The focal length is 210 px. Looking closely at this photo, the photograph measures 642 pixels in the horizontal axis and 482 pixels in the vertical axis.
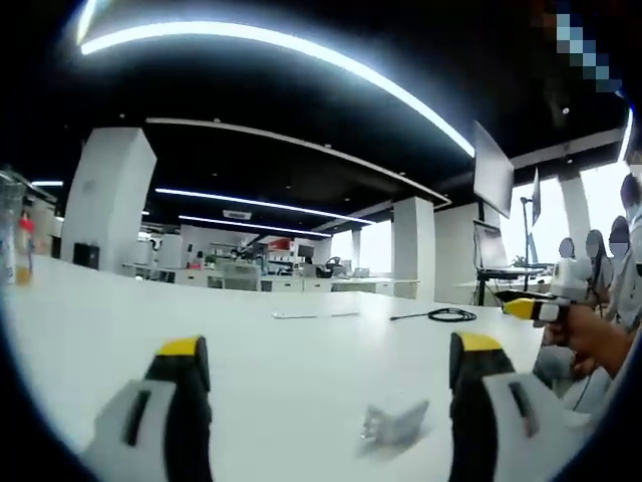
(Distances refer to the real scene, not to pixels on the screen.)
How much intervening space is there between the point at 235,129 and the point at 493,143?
2870 millimetres

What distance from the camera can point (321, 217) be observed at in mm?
6338

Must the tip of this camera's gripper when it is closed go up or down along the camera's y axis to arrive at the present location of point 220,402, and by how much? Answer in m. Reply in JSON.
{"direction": "down", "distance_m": 0.117}

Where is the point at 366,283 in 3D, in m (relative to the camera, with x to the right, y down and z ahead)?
(0.656, 0.703, 3.277)

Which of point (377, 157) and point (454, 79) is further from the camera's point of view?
point (377, 157)

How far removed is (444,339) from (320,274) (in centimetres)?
347.6

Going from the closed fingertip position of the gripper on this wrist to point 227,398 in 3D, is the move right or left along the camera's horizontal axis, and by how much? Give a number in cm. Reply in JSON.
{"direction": "left", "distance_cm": 10.2}

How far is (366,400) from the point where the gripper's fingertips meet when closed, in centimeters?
14.9

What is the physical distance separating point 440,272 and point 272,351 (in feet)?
19.466

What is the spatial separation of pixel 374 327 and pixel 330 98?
8.695ft

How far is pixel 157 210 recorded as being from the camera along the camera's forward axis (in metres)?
4.971

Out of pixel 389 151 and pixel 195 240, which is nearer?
pixel 389 151

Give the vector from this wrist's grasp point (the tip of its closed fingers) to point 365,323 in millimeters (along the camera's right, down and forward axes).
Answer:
(114, 182, 420)

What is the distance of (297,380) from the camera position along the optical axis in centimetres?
22.8

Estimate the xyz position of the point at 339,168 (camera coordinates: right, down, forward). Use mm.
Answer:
(273, -1383, 3942)

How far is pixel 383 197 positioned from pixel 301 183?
2130mm

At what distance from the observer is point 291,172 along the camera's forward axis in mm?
4065

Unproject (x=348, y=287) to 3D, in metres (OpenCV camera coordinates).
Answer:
(0.413, 0.859, 3.696)

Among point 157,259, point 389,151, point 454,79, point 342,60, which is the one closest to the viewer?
point 342,60

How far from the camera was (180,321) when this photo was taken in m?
0.378

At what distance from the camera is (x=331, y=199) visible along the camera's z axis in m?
5.365

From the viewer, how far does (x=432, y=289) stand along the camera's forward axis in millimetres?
4561

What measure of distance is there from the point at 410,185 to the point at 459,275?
2674 millimetres

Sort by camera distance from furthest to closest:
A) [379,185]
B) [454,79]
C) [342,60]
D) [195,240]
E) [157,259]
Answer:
1. [195,240]
2. [379,185]
3. [157,259]
4. [454,79]
5. [342,60]

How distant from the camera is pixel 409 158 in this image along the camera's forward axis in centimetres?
342.3

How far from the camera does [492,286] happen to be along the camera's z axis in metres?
1.671

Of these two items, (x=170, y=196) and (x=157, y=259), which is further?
(x=170, y=196)
